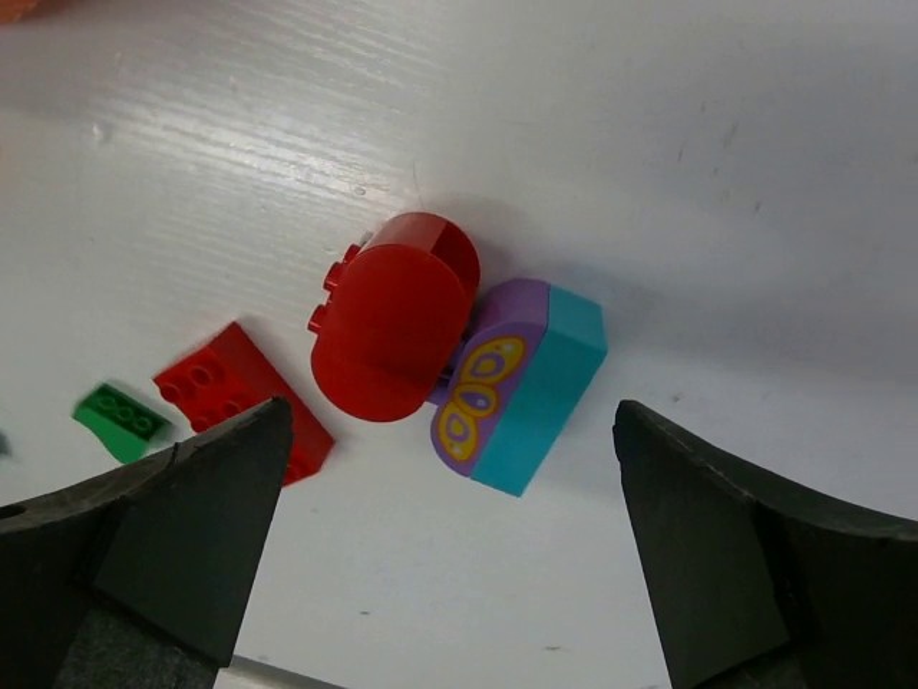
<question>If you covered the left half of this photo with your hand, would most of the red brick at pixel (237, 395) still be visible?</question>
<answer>no</answer>
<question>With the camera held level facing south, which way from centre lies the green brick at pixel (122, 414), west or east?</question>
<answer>east</answer>
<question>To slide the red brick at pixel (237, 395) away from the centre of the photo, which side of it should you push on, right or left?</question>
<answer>right</answer>
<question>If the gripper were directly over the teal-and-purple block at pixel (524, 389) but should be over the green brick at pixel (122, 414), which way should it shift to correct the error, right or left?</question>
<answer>left</answer>
